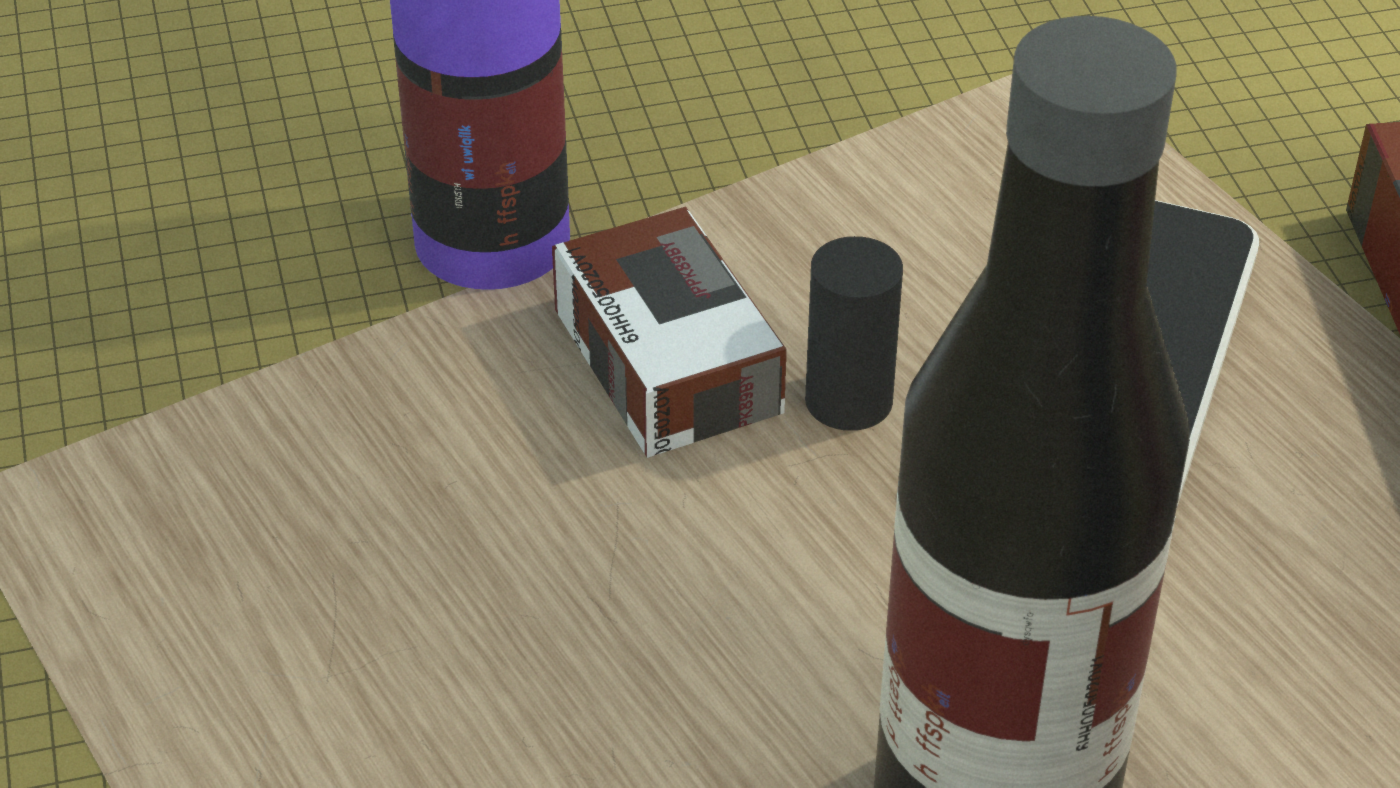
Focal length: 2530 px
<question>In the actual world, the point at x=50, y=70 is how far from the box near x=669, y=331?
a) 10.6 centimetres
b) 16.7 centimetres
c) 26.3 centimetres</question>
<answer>c</answer>
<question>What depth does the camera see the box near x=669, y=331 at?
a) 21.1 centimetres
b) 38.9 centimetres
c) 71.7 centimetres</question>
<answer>c</answer>
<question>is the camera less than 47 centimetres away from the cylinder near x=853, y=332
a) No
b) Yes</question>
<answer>a</answer>
